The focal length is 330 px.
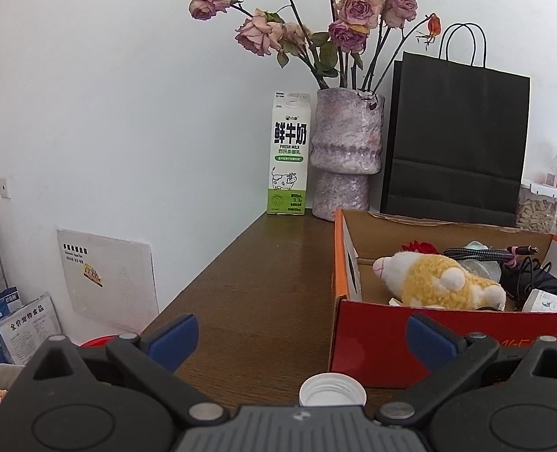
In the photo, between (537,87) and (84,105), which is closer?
(537,87)

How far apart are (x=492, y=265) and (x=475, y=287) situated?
8.9cm

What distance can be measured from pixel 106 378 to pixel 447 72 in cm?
63.3

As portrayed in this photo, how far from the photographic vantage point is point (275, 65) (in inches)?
25.72

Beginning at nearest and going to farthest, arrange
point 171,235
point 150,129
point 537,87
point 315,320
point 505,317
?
point 505,317 → point 315,320 → point 537,87 → point 150,129 → point 171,235

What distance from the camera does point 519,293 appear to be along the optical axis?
301 mm

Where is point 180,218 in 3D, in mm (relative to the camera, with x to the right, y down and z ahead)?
(-253, -19, 815)

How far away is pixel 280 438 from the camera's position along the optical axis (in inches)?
1.99

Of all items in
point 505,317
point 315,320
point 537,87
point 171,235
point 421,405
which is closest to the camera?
point 421,405

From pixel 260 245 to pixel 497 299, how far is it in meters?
0.33

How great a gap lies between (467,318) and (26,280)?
156.4cm

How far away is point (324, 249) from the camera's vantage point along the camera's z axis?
18.48 inches

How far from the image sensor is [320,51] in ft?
1.75

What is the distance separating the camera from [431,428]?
0.05 m

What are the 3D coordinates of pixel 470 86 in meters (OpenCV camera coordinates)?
(0.342, -0.258, 0.482)

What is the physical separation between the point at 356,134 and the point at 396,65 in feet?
0.54

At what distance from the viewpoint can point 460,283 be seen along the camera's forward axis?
0.23 m

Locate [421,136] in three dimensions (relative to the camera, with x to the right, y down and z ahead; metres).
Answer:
(0.249, -0.161, 0.525)

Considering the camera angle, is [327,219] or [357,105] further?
[327,219]

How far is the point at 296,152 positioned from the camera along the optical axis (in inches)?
23.74

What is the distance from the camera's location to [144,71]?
727mm

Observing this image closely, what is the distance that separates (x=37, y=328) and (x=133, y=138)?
87.4 centimetres

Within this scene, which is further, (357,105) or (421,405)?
(357,105)
